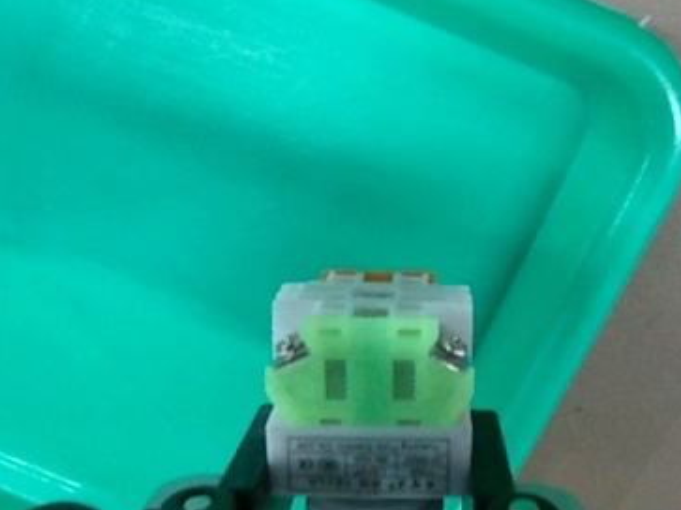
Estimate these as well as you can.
Prompt: Range to the light-green block @ 370,372?
Response: 4.9 in

Prompt: Which is more close to camera, point 299,424 or point 507,287?
Response: point 299,424

Prompt: How far is the green tray @ 192,83 located from the light-green block @ 370,372?
Response: 4.5 in

Prompt: is the camera less than 14 in away from the green tray @ 192,83
(Y/N)
Response: Y

Prompt: Okay, how far behind point 207,109 does point 167,454 sit?
Response: 2.2 in

